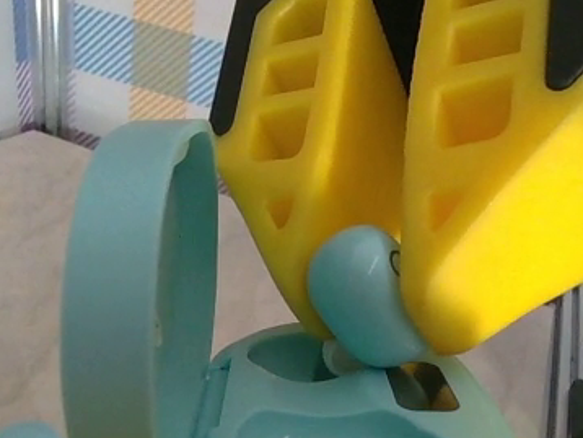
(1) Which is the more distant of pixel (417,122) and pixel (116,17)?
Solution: Pixel (116,17)
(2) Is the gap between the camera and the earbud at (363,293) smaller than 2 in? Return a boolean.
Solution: False
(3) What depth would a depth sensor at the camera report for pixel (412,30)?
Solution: 5.2 in
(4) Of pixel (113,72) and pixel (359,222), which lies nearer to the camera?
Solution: Pixel (359,222)
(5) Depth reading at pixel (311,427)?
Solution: 3.0 in
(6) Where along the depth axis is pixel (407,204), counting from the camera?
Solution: 3.3 in
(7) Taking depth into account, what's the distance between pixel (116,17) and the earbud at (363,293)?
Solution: 34.1 in
